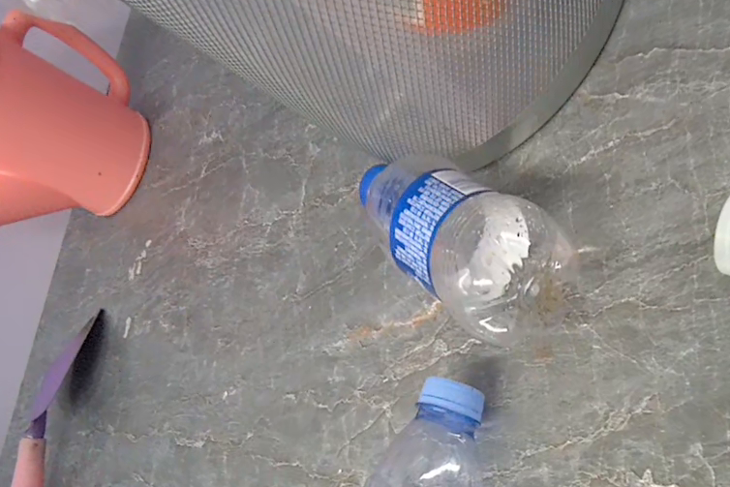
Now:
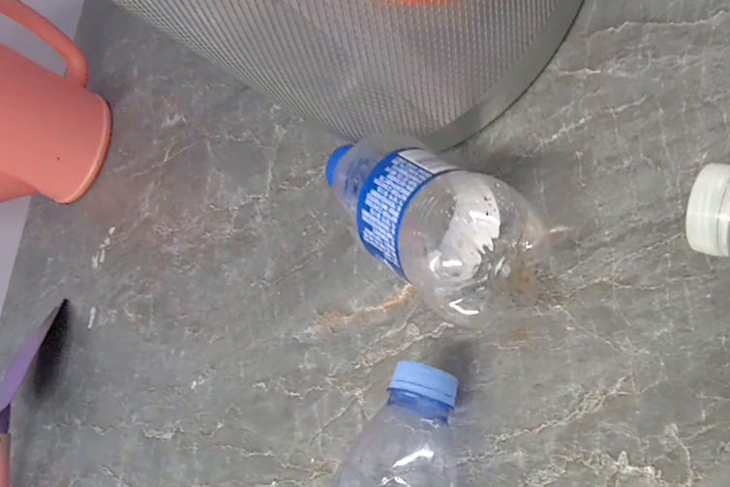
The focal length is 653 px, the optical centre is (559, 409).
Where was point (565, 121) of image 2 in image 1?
[594, 144]
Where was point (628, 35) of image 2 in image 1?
[657, 61]
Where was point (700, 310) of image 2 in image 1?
[726, 331]
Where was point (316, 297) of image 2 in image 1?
[346, 312]
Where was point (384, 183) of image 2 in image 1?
[417, 203]
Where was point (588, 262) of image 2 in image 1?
[615, 282]
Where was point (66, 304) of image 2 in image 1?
[102, 314]
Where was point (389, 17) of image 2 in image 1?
[426, 44]
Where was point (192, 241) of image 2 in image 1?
[226, 255]
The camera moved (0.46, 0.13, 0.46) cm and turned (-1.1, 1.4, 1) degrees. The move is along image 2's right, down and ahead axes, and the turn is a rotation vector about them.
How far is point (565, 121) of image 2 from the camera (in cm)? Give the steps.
Match in image 1: (594, 144)
Lens distortion: small, but non-square pixels can throw off triangulation
Depth by eye ≈ 33.9 cm
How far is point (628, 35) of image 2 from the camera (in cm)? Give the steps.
Match in image 1: (657, 61)
Lens distortion: small, but non-square pixels can throw off triangulation
Depth by eye ≈ 33.0 cm
